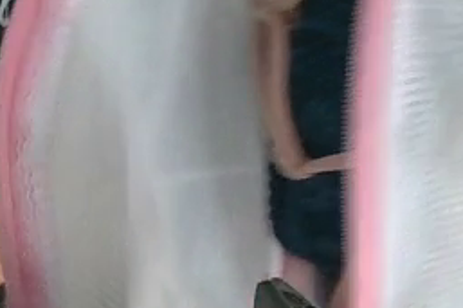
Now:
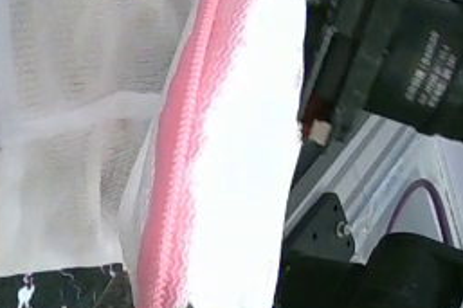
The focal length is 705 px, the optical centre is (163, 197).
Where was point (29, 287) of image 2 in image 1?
out of view
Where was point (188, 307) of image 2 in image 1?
moved
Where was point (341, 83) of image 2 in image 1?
out of view
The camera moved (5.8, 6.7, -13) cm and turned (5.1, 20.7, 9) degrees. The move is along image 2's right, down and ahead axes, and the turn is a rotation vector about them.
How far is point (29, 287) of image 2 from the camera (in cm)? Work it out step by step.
Same point in image 1: out of view, so can't triangulate
Depth by eye ~ 41.1 cm
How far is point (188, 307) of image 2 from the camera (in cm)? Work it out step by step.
Same point in image 1: it moved, so can't triangulate
Depth by eye ~ 11.7 cm
